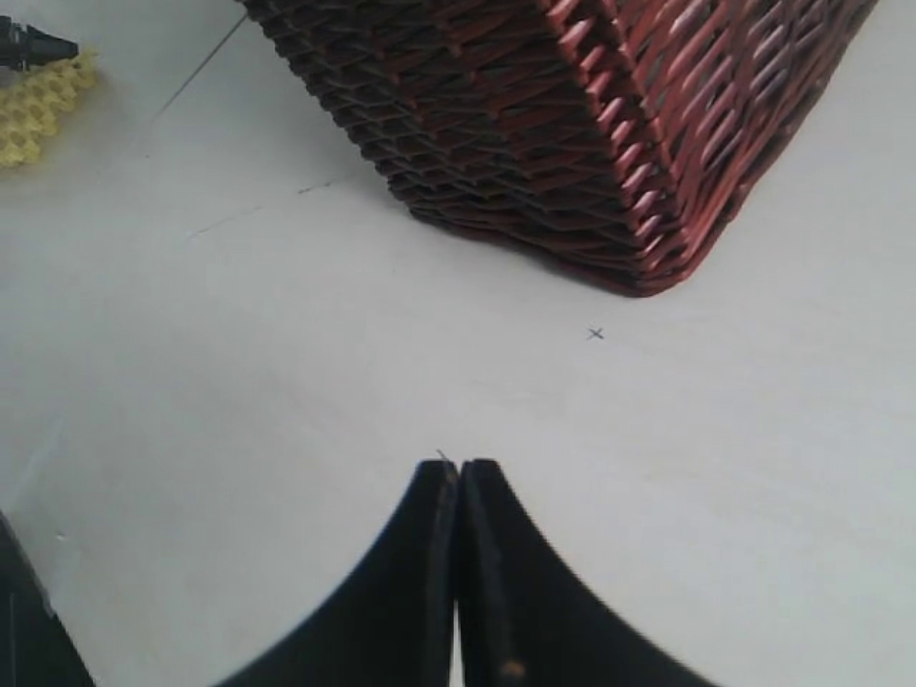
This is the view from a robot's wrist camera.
| horizontal and vertical fingertip correction for the basket seen at <596, 135> | 5.8 cm to the right, 4.1 cm up |
| the basket seen at <596, 135> forward distance from tips along the approach axis | 18.5 cm |
